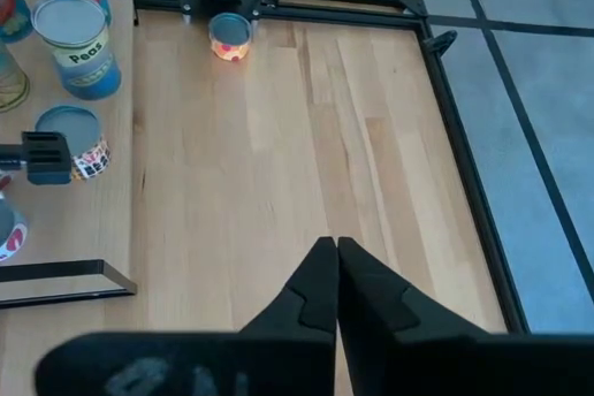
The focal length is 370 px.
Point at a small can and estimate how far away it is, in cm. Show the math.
Location: (68, 17)
Opposite edges: (53, 57), (107, 30)
Apparent span = √((107 − 53)² + (57 − 30)²) = 60 px
Real span ≈ 6.4 cm
Depth = focal length × real span / apparent span = 370 × 6.4 / 60 = 39.5 cm
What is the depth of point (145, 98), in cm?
52.5
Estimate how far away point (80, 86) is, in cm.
43.1
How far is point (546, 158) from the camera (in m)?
1.86
